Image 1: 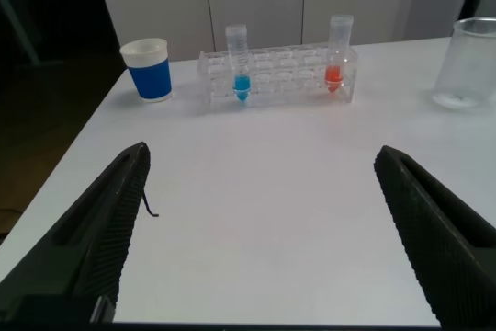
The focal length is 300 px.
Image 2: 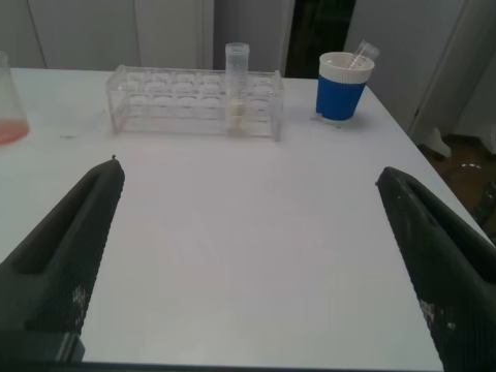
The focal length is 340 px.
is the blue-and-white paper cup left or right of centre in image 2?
right

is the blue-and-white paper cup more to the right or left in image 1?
left

